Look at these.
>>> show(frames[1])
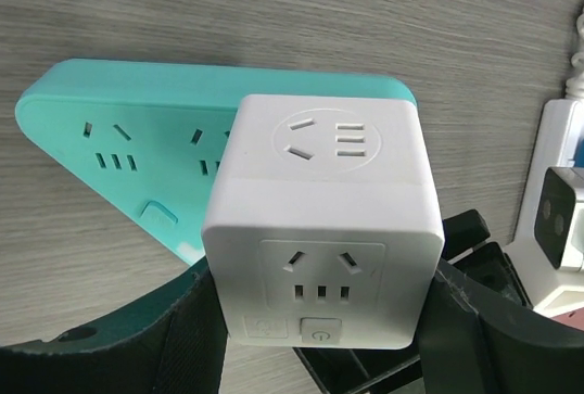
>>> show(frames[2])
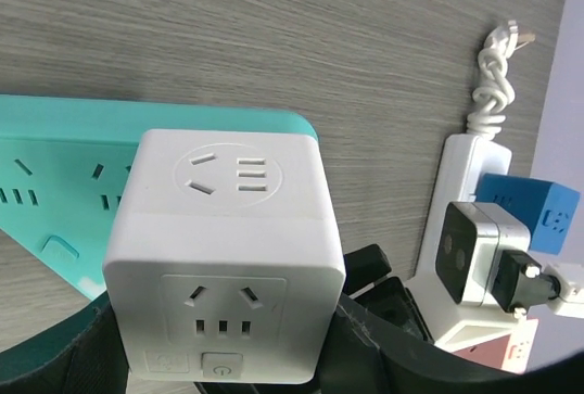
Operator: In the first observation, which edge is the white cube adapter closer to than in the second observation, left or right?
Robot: right
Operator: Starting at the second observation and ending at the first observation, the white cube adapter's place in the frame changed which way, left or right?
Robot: right
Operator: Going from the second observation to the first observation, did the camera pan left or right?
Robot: left
